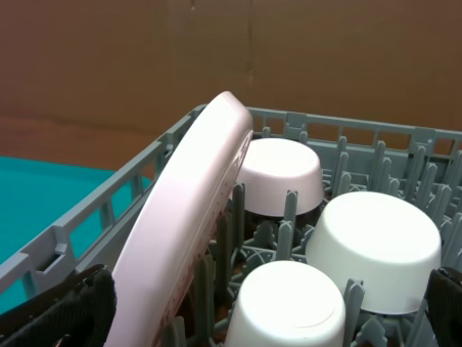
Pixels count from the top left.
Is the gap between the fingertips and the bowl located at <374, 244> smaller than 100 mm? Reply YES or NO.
NO
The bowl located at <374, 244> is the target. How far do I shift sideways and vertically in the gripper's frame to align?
right: 77 mm, down: 88 mm
